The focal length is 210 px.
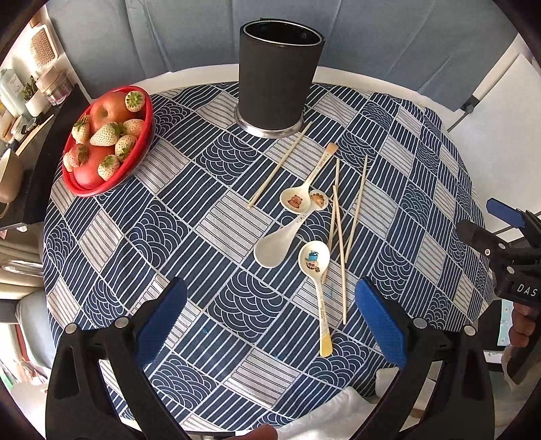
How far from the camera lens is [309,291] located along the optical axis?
254 mm

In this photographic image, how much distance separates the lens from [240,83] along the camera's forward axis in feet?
0.868

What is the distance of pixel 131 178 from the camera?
0.265 meters

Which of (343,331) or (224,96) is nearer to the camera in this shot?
(343,331)

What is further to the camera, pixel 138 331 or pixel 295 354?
pixel 295 354

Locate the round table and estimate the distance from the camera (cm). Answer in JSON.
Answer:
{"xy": [189, 234], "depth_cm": 25.7}

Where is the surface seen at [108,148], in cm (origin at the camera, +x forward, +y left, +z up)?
(19.6, 20.6, 9.2)

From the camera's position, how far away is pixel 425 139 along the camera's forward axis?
0.377 metres

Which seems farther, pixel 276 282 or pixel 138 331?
pixel 276 282

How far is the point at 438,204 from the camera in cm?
32.7

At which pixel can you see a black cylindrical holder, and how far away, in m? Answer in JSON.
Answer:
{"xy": [279, 73], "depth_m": 0.217}

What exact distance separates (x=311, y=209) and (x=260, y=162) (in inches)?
3.94

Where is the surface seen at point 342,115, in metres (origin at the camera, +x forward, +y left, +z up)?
(0.354, -0.144, 0.205)

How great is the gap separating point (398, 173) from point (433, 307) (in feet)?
0.851

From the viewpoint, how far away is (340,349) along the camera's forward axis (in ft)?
0.768

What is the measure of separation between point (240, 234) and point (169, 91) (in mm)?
332

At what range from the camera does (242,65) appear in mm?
229

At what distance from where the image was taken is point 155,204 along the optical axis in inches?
10.28

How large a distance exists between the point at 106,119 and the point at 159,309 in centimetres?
27.2
